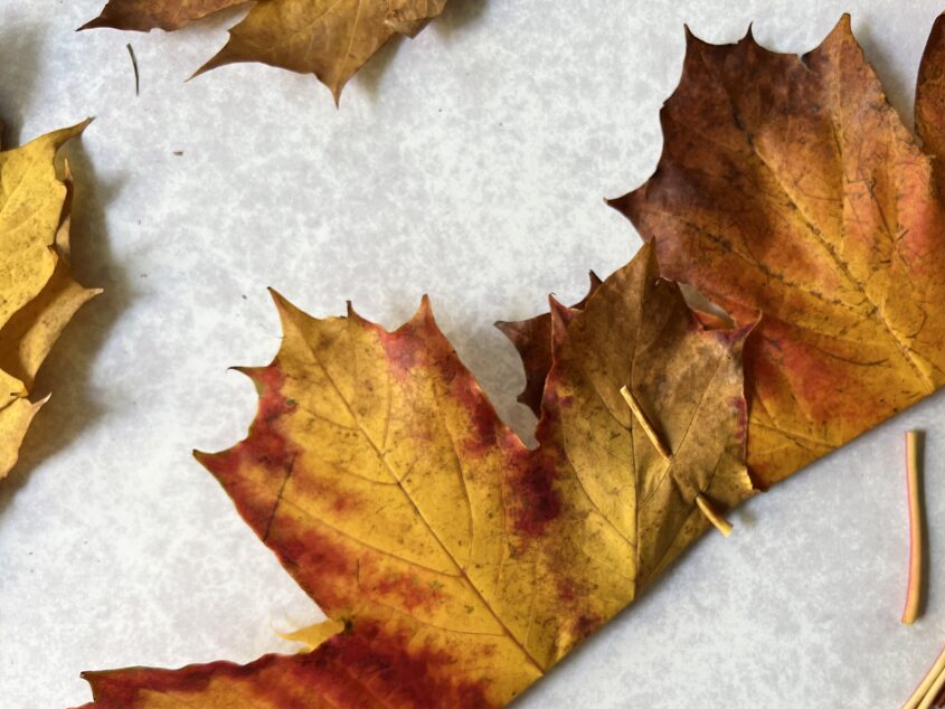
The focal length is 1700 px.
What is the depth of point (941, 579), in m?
0.33
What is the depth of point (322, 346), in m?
0.31
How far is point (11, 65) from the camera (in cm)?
34.5
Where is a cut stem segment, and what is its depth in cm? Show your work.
Position in the image: (916, 530)
Edge pixels: (914, 429), (914, 620)
Size in pixels = 620 - 429 = 191 px
Actual size ~ 3.7 cm
Depth = focal length * actual size / size in pixels = 1700 * 3.7 / 191 = 32.9 cm
